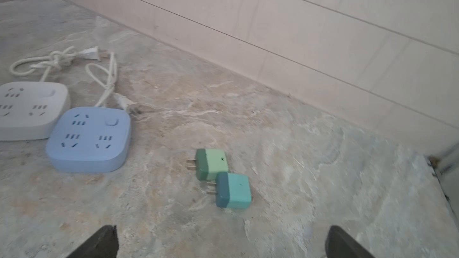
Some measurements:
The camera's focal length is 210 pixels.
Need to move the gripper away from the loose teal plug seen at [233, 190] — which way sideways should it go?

left

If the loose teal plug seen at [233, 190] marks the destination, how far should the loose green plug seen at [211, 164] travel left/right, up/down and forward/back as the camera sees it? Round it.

right: 0.03 metres; down: 0.03 metres; back: 0.02 metres

